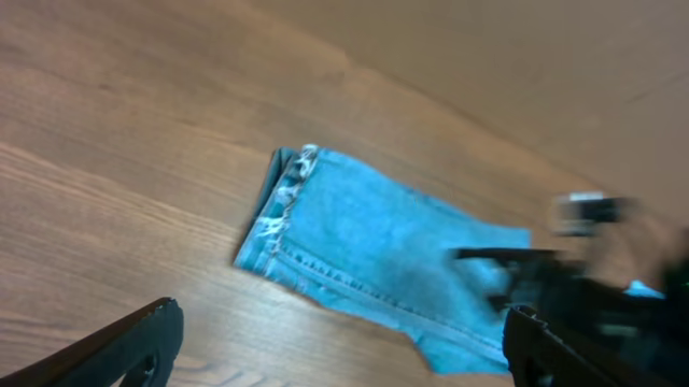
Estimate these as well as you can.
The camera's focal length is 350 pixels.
1. Looking at this photo, what's the depth of the spot at (298, 199)? (in mm) Roughly is fine.
Approximately 452 millimeters.
2. Report the depth value at the spot at (557, 43). (in mm) Roughly is fine.
Approximately 513 millimeters.
3. So how far is the spot at (519, 204) from the spot at (298, 199)? (in mm) Roughly is fine.
Approximately 464 millimeters.
4. For the log: distance between the spot at (201, 208) and the spot at (557, 43)? (in mm) Roughly is fine.
Approximately 561 millimeters.
5. Estimate depth: the spot at (483, 46). (in mm) Roughly is fine.
Approximately 552 millimeters.
